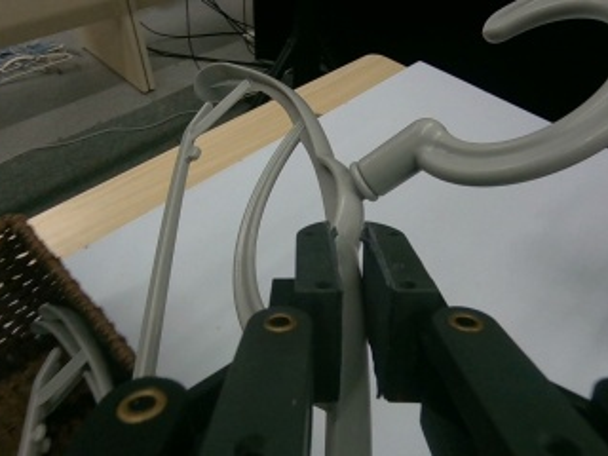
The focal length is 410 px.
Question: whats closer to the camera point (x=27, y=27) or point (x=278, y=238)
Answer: point (x=278, y=238)

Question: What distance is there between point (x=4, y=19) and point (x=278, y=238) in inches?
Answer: about 53.0 inches

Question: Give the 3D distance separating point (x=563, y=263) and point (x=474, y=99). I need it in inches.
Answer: about 12.3 inches

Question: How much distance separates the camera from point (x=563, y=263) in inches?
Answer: about 17.1 inches

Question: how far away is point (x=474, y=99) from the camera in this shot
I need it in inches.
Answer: about 25.1 inches

